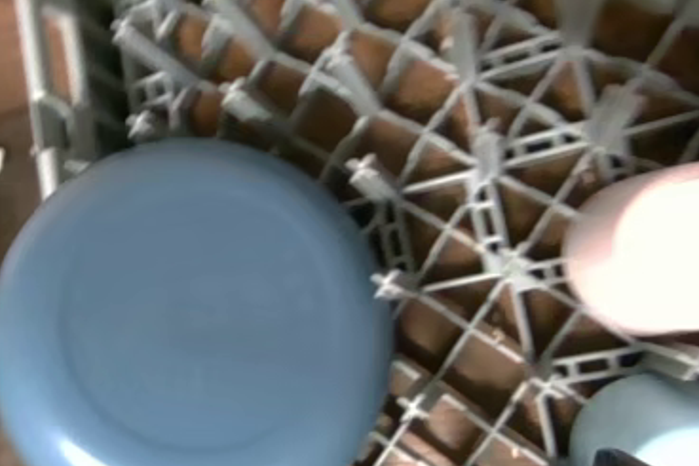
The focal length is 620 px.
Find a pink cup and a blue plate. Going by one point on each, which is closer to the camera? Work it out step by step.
Pink cup: at (688, 240), depth ≈ 21.3 cm
Blue plate: at (190, 341), depth ≈ 26.7 cm
Depths: 21.3 < 26.7
Closer to the camera: pink cup
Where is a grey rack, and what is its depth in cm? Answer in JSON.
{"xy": [473, 75], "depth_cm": 32.1}
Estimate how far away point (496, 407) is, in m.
0.33
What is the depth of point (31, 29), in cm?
33.1
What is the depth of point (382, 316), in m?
0.28
